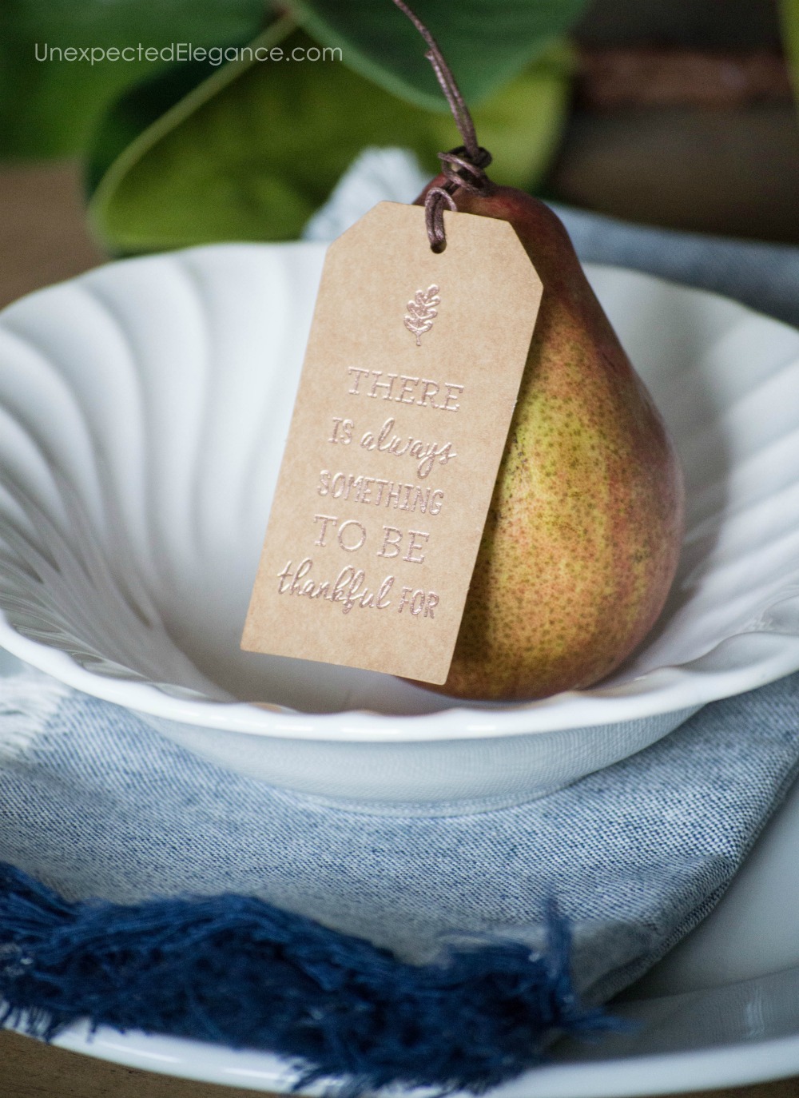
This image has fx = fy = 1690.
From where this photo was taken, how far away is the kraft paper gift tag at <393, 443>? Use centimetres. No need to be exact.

Estimated at 28 centimetres.

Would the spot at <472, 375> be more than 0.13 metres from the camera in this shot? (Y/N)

Y

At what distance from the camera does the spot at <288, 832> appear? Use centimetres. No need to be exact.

I'd say 28 centimetres.

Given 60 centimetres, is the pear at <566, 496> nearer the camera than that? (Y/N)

Y

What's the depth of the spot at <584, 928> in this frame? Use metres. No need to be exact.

Depth: 0.26 metres.

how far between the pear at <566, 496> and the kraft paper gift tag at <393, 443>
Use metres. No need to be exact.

Roughly 0.03 metres.

